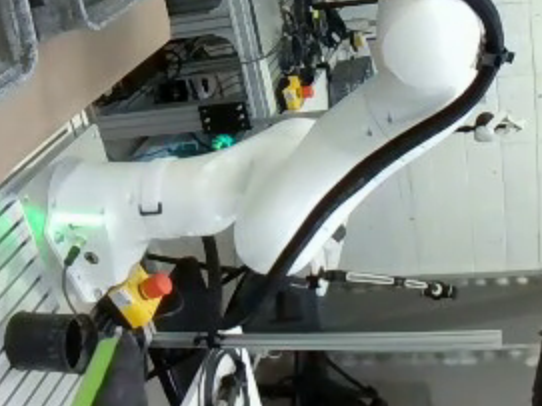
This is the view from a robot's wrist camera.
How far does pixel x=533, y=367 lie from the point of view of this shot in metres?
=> 3.68 m
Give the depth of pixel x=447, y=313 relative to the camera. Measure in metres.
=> 4.17 m
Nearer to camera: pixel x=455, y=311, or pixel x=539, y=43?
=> pixel x=539, y=43
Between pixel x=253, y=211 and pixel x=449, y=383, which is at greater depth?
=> pixel x=449, y=383
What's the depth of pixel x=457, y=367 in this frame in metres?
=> 3.84 m
